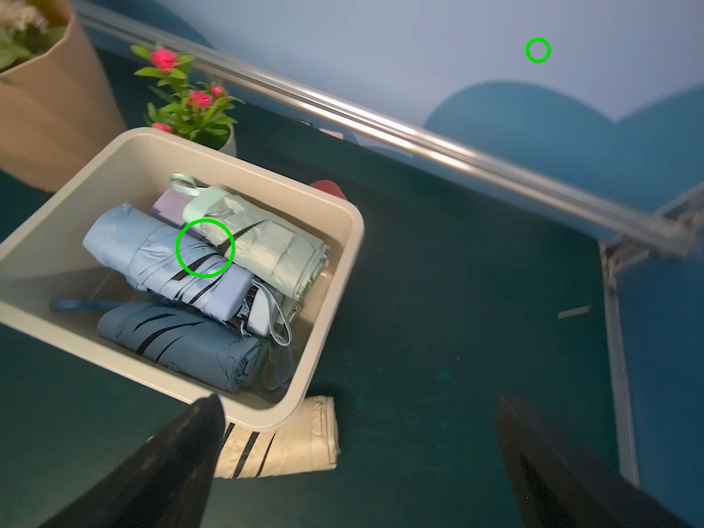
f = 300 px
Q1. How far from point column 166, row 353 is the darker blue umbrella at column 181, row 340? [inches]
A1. 0.7

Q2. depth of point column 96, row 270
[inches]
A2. 13.6

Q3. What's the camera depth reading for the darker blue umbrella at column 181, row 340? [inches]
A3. 12.1

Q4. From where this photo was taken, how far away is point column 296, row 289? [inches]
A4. 12.6

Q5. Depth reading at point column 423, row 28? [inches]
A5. 14.5

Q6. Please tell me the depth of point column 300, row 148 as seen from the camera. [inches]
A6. 22.3

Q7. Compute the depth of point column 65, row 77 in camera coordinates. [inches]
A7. 13.4

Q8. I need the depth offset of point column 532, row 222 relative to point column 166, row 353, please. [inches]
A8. 10.1

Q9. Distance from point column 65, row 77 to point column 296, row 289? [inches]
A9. 14.1

